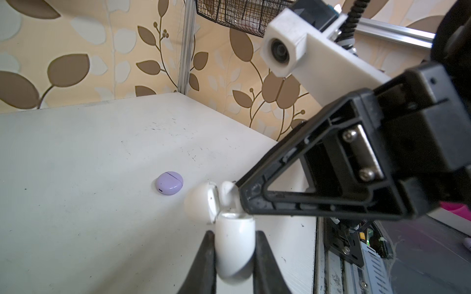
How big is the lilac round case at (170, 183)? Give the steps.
Real size ≈ 4.6 cm
Edge pixels: (161, 174), (178, 191)
Size in pixels = √((178 − 161)² + (191 − 174)²) = 24 px
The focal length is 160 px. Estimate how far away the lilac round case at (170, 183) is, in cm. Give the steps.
Depth = focal length × real size / size in pixels = 160 × 4.6 / 24 = 30.7 cm
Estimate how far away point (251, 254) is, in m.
0.077
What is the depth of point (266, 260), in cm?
7.1
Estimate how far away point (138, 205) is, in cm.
28.4
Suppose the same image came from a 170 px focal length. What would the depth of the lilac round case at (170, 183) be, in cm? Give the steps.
Depth = focal length × real size / size in pixels = 170 × 4.6 / 24 = 32.6 cm
